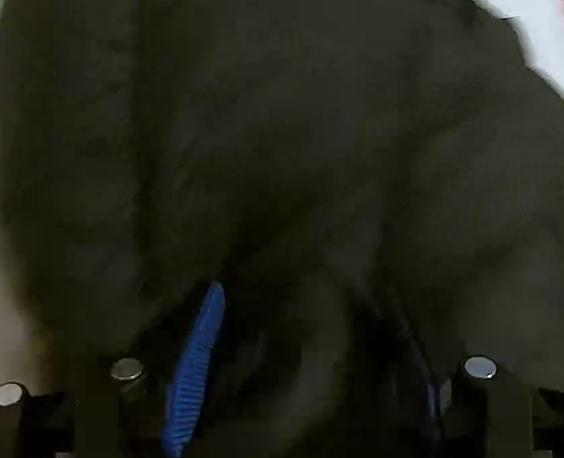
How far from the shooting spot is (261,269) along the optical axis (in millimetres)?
126

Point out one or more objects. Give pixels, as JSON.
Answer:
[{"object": "black jacket", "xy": [301, 141]}]

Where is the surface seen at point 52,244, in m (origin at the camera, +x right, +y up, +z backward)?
(-0.066, -0.006, -0.106)

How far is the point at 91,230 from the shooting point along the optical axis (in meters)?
0.108

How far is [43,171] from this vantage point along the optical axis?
0.356 feet

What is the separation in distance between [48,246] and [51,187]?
1.7 cm

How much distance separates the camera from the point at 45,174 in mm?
108

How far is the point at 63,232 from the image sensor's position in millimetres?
107

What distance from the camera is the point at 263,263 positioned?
0.416 ft

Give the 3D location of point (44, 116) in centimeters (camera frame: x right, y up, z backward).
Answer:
(-7.5, 3.3, -11.1)

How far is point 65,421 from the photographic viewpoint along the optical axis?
0.068m

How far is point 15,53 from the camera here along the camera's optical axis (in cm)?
11.3
